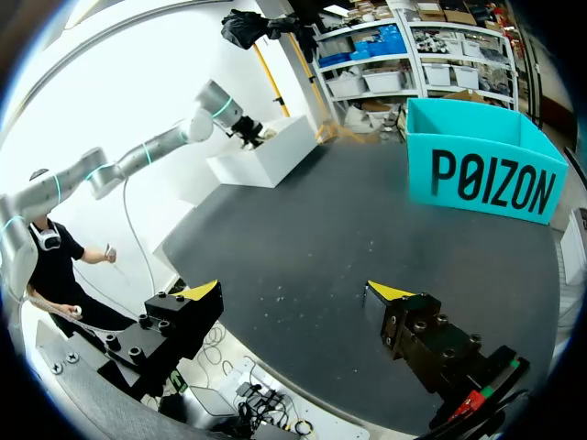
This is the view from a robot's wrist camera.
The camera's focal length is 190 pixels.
the spot at pixel 218,365 range from camera (cm): 90.8
camera-to-bare table @ 304,229 distance (cm): 42.6
3D distance between the bare table @ 304,229 and the spot at pixel 211,203 (cm): 48.5
camera distance the spot at pixel 211,203 minus the spot at pixel 148,161 (cm): 26.0
measured depth of the spot at pixel 405,155 (cm): 47.7
the spot at pixel 138,184 depth (from camera) (cm): 116.8
the spot at pixel 351,315 depth (from camera) (cm): 25.2
distance camera to the spot at pixel 366,91 (cm): 182.2
